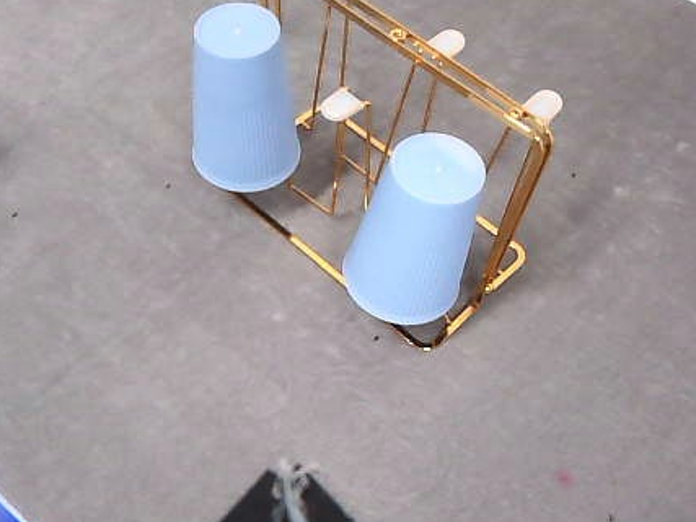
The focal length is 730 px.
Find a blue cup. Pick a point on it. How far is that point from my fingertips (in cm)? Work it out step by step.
Where the fingertips would meet: pixel (292, 487), depth ≈ 13.4 cm
Blue cup: pixel (245, 139), depth ≈ 49.2 cm
Forward = object depth − fingertip depth = 49.2 − 13.4 = 35.8 cm
Right of the fingertips ≈ -3.2 cm
Down from the fingertips ≈ -16.4 cm
Total distance = √(forward² + right² + down²) = √(35.8² + (-3.2)² + (-16.4)²) = 39.5 cm
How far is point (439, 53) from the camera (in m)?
0.44
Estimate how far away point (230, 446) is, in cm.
49.1
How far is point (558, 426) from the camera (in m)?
0.51
